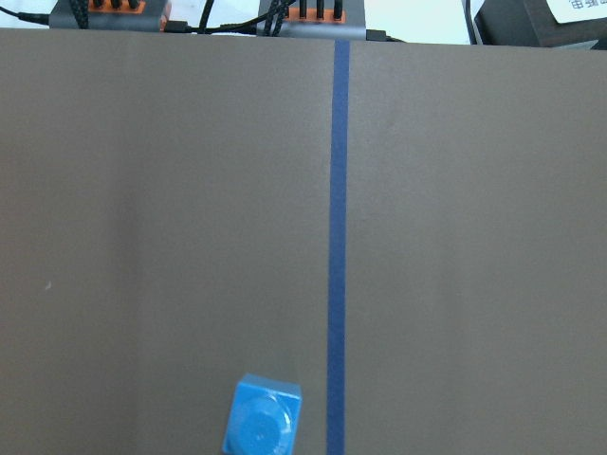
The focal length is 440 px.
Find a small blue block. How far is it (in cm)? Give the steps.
Position in the image: (266, 405)
Edge pixels: (230, 412), (296, 426)
Apparent size = √((296 − 230)² + (426 − 412)²) = 67 px
Actual size ≈ 3.1 cm
Distance from the camera = focal length × actual size ÷ apparent size = 440 × 3.1 ÷ 67 = 20.4 cm
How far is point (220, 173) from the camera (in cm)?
26.8
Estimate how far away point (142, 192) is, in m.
0.264
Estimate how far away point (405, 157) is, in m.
0.275
